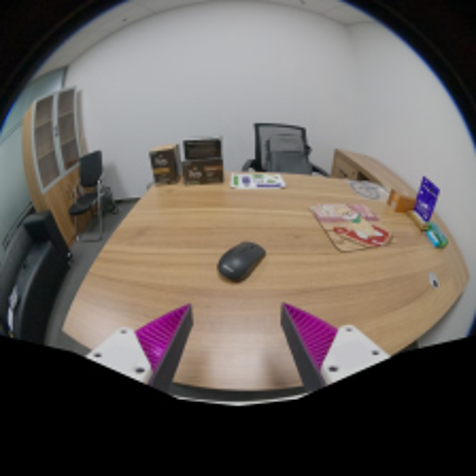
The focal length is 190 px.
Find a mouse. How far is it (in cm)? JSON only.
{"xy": [241, 260], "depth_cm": 33.9}
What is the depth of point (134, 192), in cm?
195.9
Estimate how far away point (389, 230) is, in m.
0.456
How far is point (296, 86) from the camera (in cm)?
122.7
